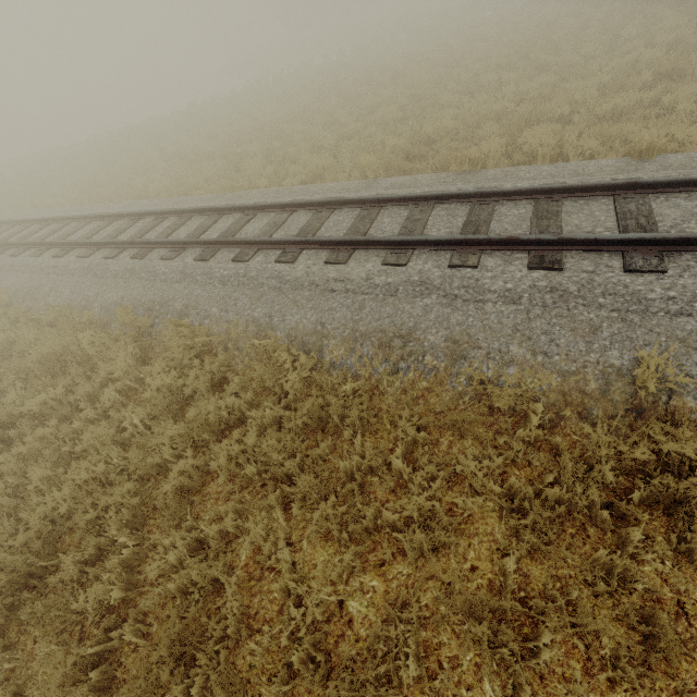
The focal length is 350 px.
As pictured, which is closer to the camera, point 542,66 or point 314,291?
point 314,291

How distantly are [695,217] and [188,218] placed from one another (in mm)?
10236

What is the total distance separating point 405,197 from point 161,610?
7182mm

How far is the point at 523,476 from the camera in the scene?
3699 mm

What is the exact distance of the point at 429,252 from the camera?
18.7ft

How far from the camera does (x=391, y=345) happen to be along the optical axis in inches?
187

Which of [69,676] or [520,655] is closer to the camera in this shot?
[520,655]

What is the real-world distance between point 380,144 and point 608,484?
11.3 m

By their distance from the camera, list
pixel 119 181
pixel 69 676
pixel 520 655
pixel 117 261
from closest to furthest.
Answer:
pixel 520 655 < pixel 69 676 < pixel 117 261 < pixel 119 181

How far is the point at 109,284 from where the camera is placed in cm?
812

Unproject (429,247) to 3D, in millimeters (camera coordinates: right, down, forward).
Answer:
(1311, -1628, 5633)

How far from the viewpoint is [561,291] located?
4488mm

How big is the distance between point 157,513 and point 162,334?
3443 millimetres

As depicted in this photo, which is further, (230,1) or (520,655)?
(230,1)

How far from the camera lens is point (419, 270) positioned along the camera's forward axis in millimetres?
5410

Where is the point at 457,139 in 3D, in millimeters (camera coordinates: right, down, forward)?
(3175, -6050, 10109)

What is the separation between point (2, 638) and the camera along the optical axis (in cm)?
383

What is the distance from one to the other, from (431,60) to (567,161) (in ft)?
47.5

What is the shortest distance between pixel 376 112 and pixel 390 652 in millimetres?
15979

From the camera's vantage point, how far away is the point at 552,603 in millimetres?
2961

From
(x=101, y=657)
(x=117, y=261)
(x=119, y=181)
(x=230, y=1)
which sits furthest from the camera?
(x=230, y=1)
